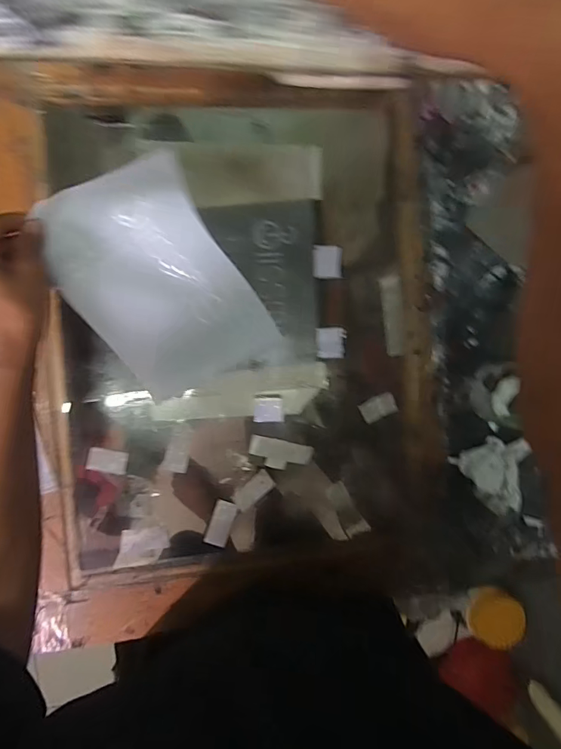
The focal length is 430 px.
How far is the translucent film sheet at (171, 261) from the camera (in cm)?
46.3
